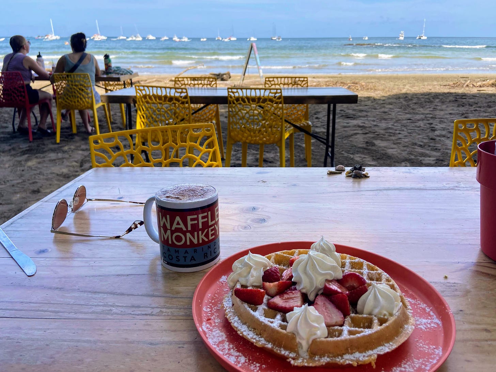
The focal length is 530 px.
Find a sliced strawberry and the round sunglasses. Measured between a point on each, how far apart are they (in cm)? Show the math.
Sliced strawberry: pixel (286, 301), depth: about 53.1 cm
Round sunglasses: pixel (77, 205), depth: about 84.0 cm
Gap in the image plane: about 32.3 cm
Depth gap = 84.0 - 53.1 = 30.9 cm
Distance = sqrt(gap in the image plane^2 + depth gap^2) = sqrt(32.3^2 + 30.9^2) = 44.7 cm
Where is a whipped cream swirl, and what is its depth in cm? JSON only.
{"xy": [306, 327], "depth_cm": 47.9}
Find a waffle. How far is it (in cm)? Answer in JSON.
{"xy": [338, 339], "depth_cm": 47.6}
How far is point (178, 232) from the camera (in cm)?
61.1
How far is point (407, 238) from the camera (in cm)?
72.0
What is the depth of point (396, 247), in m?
0.696
